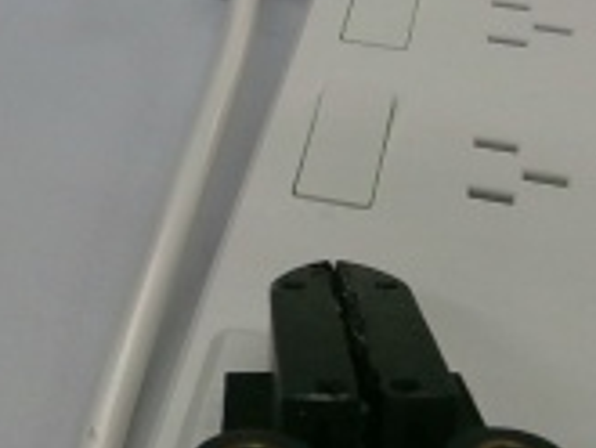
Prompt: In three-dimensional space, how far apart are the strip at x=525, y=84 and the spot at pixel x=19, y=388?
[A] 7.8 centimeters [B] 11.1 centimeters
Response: B

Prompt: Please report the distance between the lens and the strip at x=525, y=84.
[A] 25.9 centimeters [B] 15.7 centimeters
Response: B

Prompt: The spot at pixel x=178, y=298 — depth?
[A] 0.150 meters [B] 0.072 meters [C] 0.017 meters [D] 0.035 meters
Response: A

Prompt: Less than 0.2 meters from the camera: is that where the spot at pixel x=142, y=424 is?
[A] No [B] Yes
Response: B

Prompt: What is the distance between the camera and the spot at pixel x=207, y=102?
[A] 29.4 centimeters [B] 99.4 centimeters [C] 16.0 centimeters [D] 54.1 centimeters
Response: C

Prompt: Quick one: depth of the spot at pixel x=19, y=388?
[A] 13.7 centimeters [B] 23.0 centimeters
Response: A

